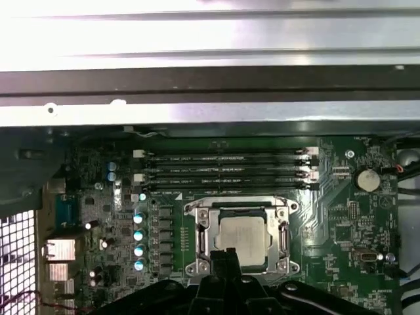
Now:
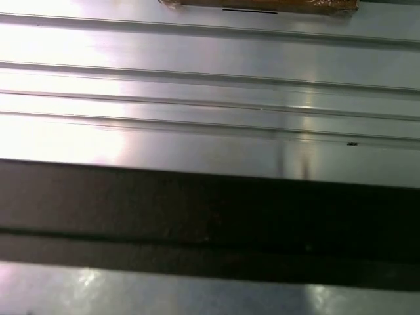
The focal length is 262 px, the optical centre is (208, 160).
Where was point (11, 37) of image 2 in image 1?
[69, 33]
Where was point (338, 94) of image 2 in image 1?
[335, 57]
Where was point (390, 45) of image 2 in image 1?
[374, 13]
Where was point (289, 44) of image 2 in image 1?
[293, 20]
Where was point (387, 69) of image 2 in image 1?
[372, 34]
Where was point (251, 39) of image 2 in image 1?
[262, 18]
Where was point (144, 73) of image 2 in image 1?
[179, 53]
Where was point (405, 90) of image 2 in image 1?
[387, 49]
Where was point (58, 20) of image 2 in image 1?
[105, 16]
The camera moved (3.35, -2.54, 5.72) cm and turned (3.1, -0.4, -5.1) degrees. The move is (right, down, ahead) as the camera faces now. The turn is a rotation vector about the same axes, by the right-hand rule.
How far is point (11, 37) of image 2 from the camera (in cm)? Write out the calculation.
In image 1: (69, 33)
Lens distortion: small
Corrected for the turn = (69, 33) rotated by (-3.1, 0.4, 5.1) degrees = (86, 39)
Disparity in x = 86 − 11 = 75 px
Pixels from centre = 86 − 208 = -122 px
Depth = (focal length × move right − pixels from centre × move ahead) ÷ disparity = (262 × 3.35 − (-122) × 5.72) ÷ 75 = (877.7 − (-697.84)) ÷ 75 = 1575.54 ÷ 75 = 21.0 cm
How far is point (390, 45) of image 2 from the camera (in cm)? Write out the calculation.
In image 1: (374, 13)
Lens distortion: small
Corrected for the turn = (374, 13) rotated by (-3.1, 0.4, 5.1) degrees = (384, 45)
Disparity in x = 384 − 390 = -6 px, too small to triangulate
Depth ≈ 21.1 cm
